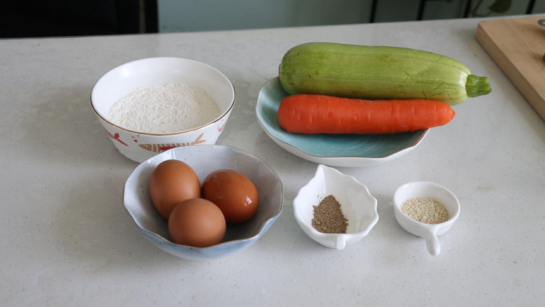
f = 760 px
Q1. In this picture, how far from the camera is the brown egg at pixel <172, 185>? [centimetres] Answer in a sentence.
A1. The scene depth at the brown egg at pixel <172, 185> is 61.6 cm.

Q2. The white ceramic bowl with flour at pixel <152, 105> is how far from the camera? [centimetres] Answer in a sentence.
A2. In this image, the depth of the white ceramic bowl with flour at pixel <152, 105> is roughly 72.8 cm.

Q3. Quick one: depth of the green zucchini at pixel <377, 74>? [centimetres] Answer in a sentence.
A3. The green zucchini at pixel <377, 74> has a depth from the camera of 75.1 cm.

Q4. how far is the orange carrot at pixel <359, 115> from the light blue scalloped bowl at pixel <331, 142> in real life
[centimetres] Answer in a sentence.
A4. The distance from the light blue scalloped bowl at pixel <331, 142> to the orange carrot at pixel <359, 115> is 4.1 cm.

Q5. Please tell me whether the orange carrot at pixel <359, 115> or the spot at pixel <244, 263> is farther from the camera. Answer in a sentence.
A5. Comparing the spot at pixel <244, 263> and the orange carrot at pixel <359, 115>, the more distant object is the orange carrot at pixel <359, 115>.

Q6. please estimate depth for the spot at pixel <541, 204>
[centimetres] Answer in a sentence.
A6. The photo places the spot at pixel <541, 204> at a depth of 69.5 cm.

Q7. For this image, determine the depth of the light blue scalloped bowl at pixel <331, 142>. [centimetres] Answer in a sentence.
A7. Along the camera's viewing axis, the light blue scalloped bowl at pixel <331, 142> is 75.5 cm out.

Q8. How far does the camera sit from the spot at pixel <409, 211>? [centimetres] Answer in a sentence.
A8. From the viewpoint of this photo, the spot at pixel <409, 211> is 66.2 cm away.

